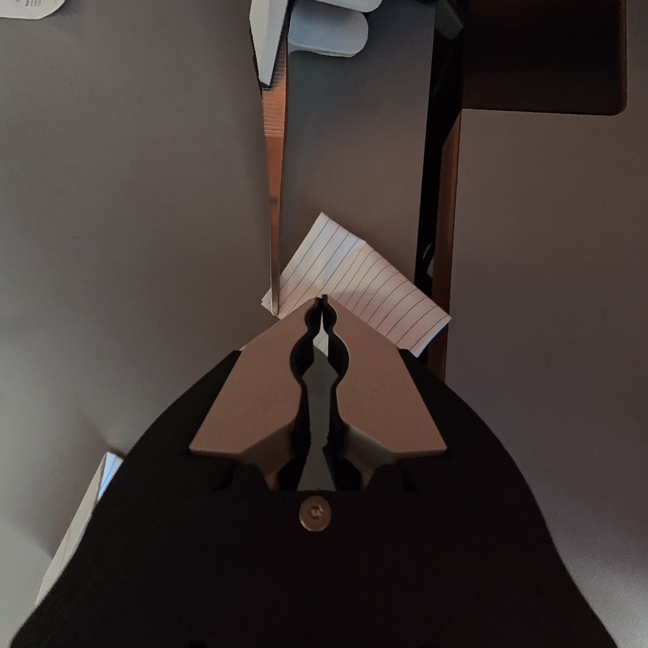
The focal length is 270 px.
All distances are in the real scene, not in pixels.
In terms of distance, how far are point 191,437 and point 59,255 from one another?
0.185m

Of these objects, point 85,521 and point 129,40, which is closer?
point 85,521

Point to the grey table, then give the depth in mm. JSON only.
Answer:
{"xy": [140, 245], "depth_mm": 170}

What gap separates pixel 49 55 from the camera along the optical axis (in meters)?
0.191

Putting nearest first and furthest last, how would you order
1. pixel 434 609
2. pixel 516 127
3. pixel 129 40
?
pixel 434 609 → pixel 516 127 → pixel 129 40

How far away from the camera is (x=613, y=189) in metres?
0.158

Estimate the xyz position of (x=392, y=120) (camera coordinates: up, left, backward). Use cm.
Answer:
(12.8, -4.3, -17.2)

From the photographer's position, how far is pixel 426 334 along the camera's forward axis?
0.150m

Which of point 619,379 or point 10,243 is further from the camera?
point 10,243

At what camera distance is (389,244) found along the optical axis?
0.533 ft

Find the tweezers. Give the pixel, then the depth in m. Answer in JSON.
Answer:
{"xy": [275, 210], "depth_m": 0.156}

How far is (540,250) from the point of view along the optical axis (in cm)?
15.6

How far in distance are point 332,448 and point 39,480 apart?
168 millimetres

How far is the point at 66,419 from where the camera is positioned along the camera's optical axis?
0.159 meters

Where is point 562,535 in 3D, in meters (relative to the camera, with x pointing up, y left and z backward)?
(-0.107, -0.121, -0.138)

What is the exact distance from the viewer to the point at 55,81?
0.618 feet

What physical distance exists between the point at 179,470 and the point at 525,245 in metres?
0.194

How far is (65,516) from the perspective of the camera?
0.498 feet
